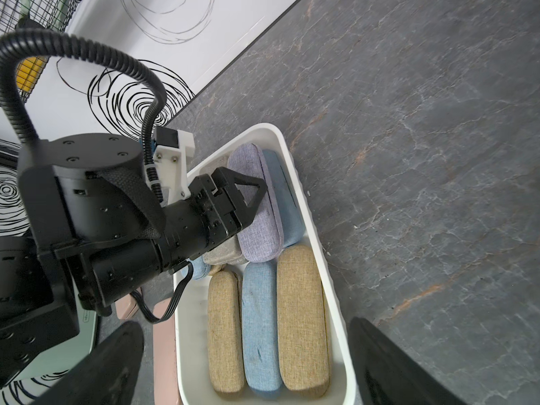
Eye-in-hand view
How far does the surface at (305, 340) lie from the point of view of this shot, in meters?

About 0.274 meters.

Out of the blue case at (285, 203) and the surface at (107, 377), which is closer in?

The surface at (107, 377).

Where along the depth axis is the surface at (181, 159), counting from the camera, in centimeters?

About 24.8 centimeters.

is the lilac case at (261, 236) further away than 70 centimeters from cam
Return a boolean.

False

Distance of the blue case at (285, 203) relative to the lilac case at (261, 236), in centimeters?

About 5.9 centimeters.

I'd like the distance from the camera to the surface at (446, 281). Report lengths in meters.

About 0.257 meters.

